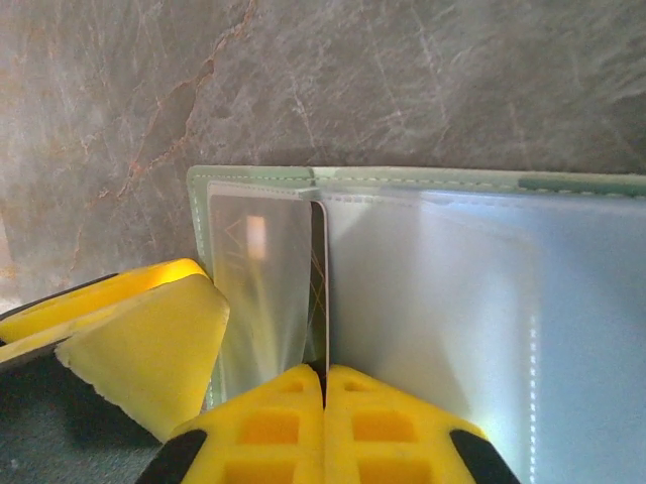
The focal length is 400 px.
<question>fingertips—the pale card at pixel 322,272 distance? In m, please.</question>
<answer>0.027m</answer>
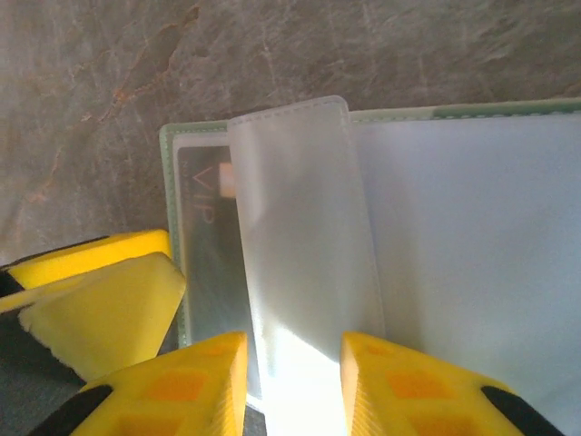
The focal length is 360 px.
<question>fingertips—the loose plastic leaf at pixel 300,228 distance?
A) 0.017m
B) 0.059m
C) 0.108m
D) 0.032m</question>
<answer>D</answer>
